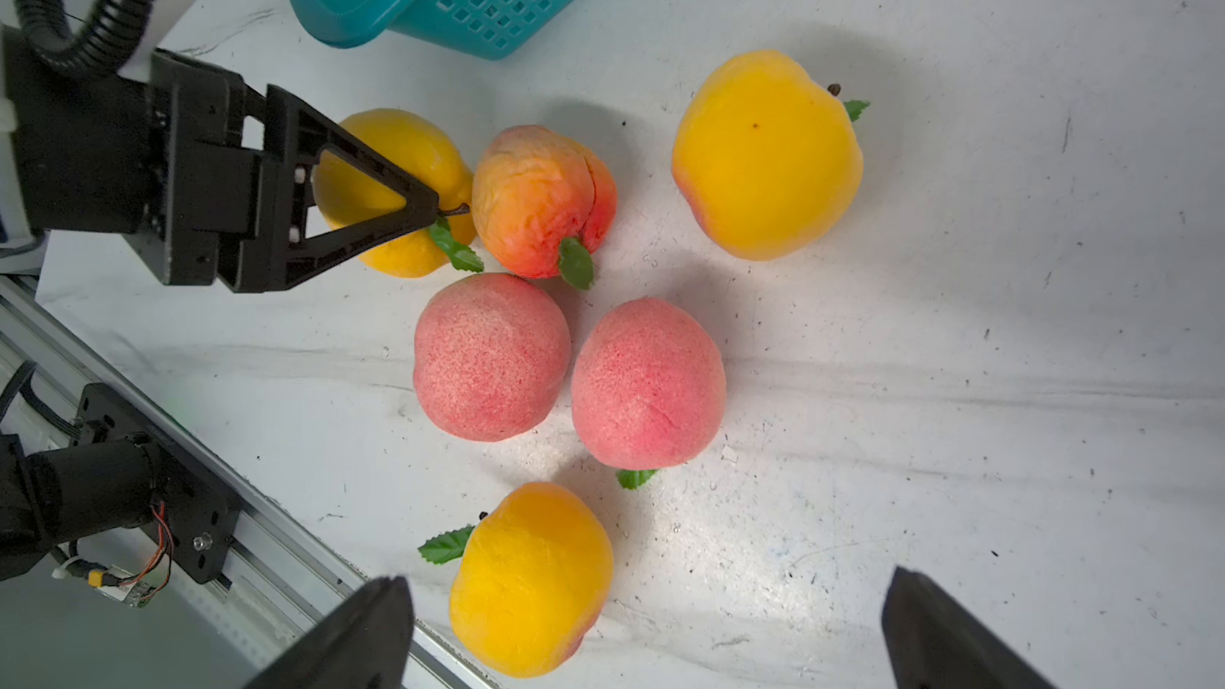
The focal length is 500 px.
Let's figure out how wide the pink-orange peach at pixel column 649, row 379 is. [cm]
6.6 cm
Depth of the pink-orange peach at pixel column 649, row 379 from the viewer? [cm]
20.3 cm
